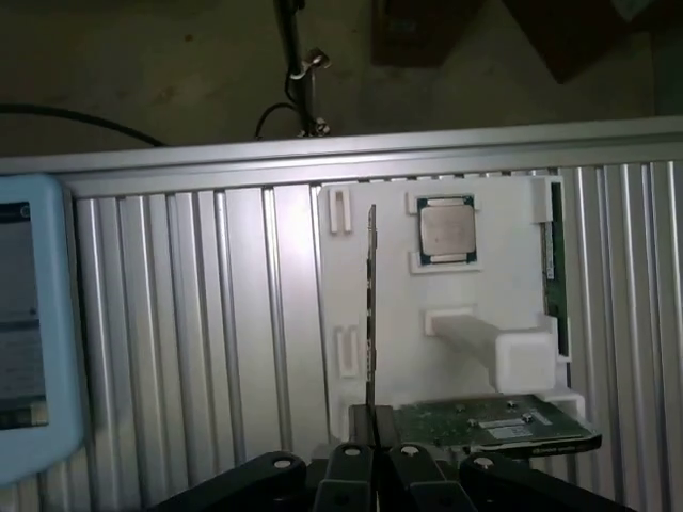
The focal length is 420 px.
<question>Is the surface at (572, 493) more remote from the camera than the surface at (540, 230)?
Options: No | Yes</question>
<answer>No</answer>
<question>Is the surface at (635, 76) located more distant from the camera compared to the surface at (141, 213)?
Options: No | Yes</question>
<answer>Yes</answer>
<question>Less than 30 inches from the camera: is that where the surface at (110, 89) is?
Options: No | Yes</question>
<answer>No</answer>
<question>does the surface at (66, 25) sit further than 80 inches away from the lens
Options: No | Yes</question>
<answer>No</answer>
